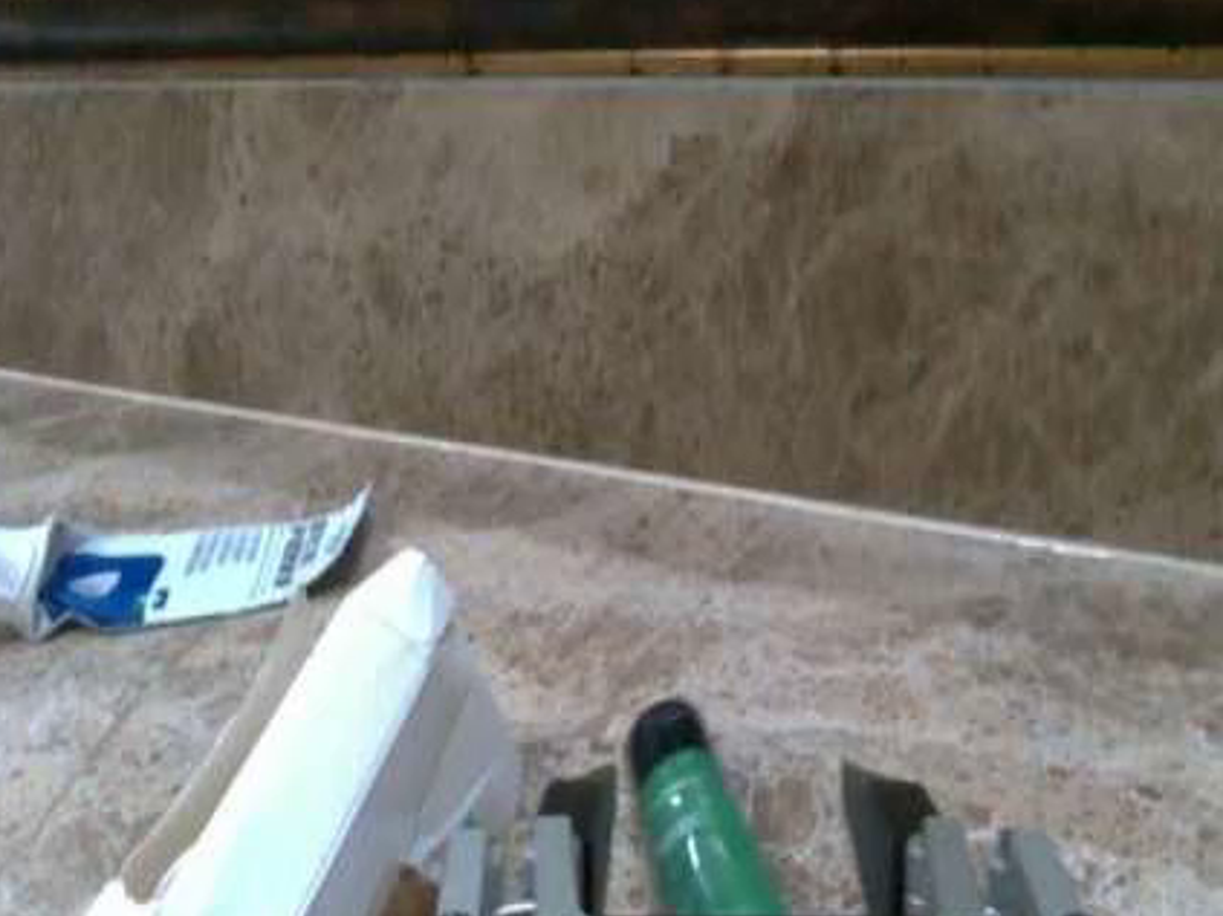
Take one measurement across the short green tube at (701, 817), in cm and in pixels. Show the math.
Actual size ~ 2.5 cm
Edge pixels: (645, 845), (737, 801)
Size in pixels = sqrt((737 - 645)**2 + (845 - 801)**2) = 102 px
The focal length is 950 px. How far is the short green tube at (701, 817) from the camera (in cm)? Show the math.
Depth = focal length * actual size / size in pixels = 950 * 2.5 / 102 = 23.3 cm
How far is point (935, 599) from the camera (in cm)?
32.6
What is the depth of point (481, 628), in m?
0.334
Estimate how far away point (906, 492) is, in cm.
35.8
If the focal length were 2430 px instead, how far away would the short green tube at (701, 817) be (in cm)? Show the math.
Depth = focal length * actual size / size in pixels = 2430 * 2.5 / 102 = 59.6 cm
